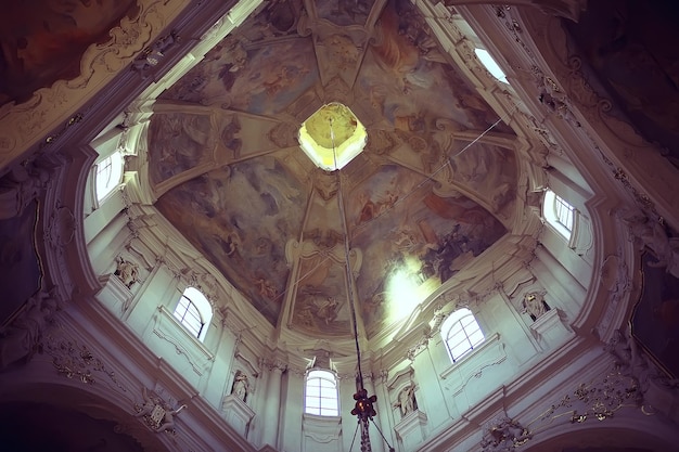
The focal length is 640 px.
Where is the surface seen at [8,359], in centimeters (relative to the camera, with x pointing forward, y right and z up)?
(912, -471, -190)

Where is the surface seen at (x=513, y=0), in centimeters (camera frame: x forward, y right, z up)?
(848, 230, 298)

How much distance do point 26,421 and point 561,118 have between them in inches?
382

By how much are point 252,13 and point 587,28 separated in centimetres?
934

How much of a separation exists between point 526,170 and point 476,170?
211 cm

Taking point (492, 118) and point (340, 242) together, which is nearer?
point (492, 118)

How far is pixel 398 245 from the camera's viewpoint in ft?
61.1

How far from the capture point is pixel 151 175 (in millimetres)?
16062

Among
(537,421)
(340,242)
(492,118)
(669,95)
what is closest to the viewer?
(669,95)

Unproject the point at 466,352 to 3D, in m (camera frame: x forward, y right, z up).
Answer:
(14.00, 2.78, -2.77)

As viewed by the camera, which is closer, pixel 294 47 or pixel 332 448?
pixel 332 448

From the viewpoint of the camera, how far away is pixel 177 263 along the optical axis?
15367 millimetres

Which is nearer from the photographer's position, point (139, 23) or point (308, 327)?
point (139, 23)

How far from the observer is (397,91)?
717 inches

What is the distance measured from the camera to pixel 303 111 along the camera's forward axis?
19.6 meters

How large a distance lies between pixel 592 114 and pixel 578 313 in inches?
176

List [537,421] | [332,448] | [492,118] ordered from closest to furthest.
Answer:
[537,421], [332,448], [492,118]

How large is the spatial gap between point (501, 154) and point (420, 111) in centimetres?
286

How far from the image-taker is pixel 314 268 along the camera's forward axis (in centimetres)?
1886

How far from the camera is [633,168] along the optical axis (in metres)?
8.65

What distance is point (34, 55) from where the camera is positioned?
332 inches

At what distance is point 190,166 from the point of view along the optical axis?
1736 cm

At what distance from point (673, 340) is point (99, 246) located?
1040 centimetres
